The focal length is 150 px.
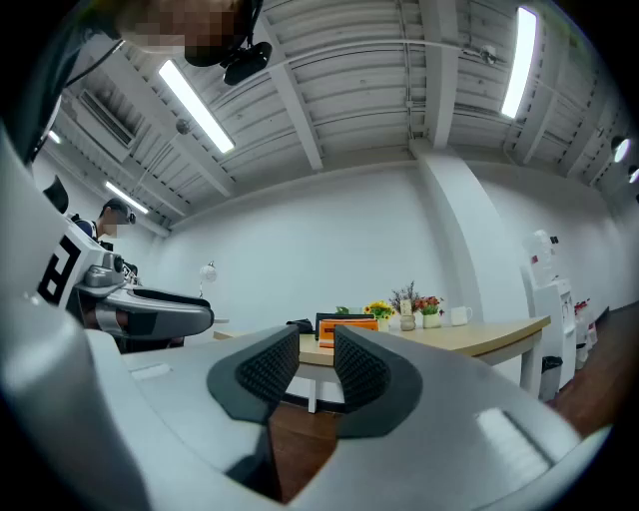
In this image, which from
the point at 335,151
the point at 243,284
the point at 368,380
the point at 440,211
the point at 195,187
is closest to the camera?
the point at 368,380

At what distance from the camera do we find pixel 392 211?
61.83 inches

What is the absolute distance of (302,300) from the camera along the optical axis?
1.479 metres

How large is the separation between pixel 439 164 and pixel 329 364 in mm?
2215

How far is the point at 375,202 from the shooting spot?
1677 mm

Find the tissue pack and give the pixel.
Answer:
[349, 325]

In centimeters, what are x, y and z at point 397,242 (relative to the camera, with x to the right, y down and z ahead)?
(79.7, -10.7, 142.3)

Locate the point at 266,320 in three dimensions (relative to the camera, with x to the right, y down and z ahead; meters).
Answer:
(-0.579, 0.741, 1.492)

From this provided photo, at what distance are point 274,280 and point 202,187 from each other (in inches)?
110.91

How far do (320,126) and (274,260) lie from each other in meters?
1.930

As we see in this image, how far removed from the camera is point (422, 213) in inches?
57.29

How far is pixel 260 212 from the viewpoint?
2.187 m

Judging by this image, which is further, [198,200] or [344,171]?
[198,200]

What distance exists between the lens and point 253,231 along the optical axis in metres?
2.069

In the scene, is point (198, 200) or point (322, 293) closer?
point (322, 293)

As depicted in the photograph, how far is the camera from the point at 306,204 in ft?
6.456

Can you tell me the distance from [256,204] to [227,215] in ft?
2.211

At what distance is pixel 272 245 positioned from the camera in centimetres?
186.9
